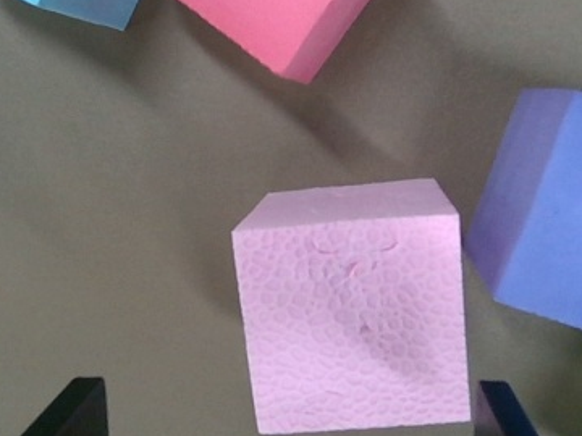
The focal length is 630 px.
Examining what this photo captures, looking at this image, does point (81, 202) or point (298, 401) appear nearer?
point (298, 401)

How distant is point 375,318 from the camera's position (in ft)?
0.555

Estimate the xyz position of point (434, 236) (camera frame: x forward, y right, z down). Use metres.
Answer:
(0.163, 0.038, 0.005)

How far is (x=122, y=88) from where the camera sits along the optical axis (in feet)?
0.749

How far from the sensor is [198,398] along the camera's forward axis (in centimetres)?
24.8

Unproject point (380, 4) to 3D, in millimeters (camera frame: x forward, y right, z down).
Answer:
(211, 31, -74)

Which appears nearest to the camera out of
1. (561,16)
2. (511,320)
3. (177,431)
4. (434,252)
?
(434,252)

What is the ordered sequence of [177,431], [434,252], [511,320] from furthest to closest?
[177,431] > [511,320] > [434,252]

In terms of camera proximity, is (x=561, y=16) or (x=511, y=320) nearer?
(x=561, y=16)

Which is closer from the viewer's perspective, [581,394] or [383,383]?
[383,383]

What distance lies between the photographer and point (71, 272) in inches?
9.62

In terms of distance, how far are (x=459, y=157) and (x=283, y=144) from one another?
0.207ft

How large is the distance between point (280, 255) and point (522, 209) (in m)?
0.068

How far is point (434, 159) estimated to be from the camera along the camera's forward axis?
22.0 centimetres

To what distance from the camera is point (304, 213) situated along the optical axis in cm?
18.2

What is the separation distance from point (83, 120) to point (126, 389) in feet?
0.344

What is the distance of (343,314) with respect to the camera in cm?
17.0

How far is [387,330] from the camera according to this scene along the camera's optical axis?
0.556 ft

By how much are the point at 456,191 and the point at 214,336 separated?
0.347 feet

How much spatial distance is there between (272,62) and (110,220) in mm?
107

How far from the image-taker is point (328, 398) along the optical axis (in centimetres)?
17.6

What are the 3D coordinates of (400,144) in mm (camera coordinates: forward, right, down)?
(220, 39, -26)

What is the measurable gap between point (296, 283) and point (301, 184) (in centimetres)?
6.4
